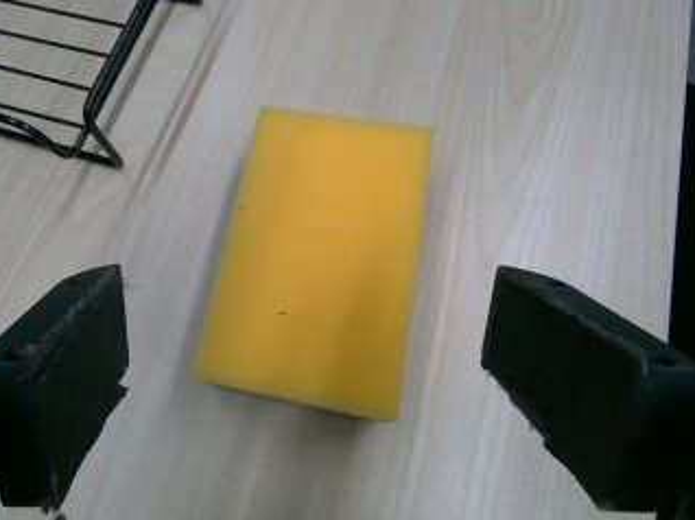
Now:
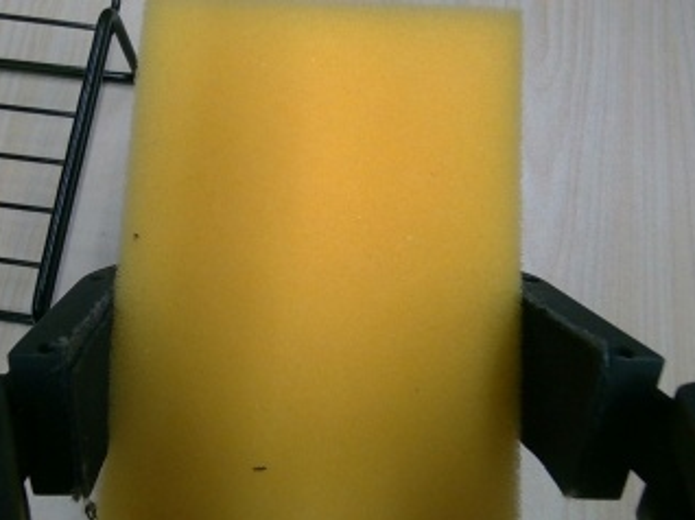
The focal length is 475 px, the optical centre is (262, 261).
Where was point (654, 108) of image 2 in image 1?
[632, 64]
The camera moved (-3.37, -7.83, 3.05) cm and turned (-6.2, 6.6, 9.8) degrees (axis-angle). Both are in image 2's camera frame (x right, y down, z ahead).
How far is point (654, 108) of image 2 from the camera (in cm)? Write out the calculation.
Match in image 1: (632, 64)
Lens distortion: small
Without the rotation = (632, 64) rotated by (6.2, -6.6, -9.8) degrees = (528, -37)
Disparity in y = -37 − 108 = -145 px
Pixels from centre = -37 − 261 = -298 px
Depth = (focal length × move down − pixels from centre × move ahead) / disparity = (475 × (-7.83) − (-298) × 3.05) / (-145) = (-3719.25 − (-908.9)) / (-145) = -2810.35 / (-145) = 19.4 cm
